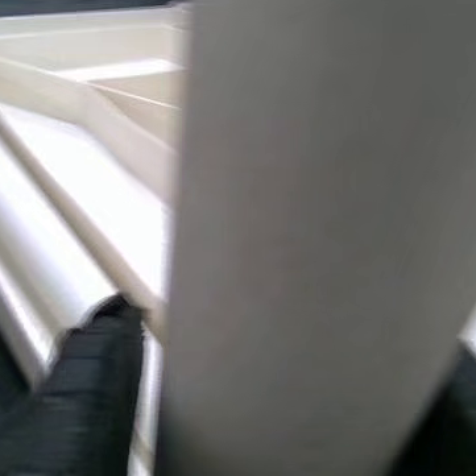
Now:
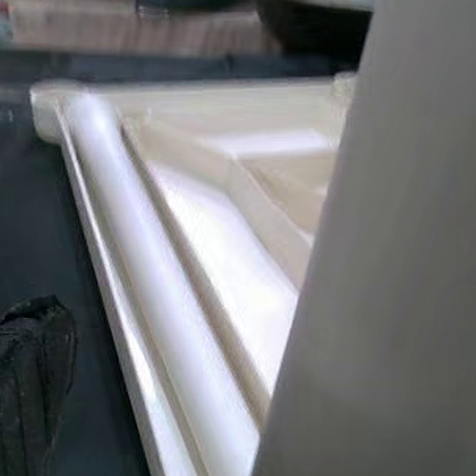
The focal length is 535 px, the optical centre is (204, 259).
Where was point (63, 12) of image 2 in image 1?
out of view
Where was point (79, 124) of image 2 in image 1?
out of view
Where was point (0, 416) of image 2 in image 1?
on the gripper
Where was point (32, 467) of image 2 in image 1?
on the gripper
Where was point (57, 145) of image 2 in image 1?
out of view
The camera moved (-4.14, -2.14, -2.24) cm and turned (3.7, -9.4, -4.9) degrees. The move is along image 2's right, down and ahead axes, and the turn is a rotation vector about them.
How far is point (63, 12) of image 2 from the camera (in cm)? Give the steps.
Match in image 1: out of view, so can't triangulate
Depth ≈ 93.4 cm
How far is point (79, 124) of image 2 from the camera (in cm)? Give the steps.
Match in image 1: out of view, so can't triangulate
Depth ≈ 41.0 cm
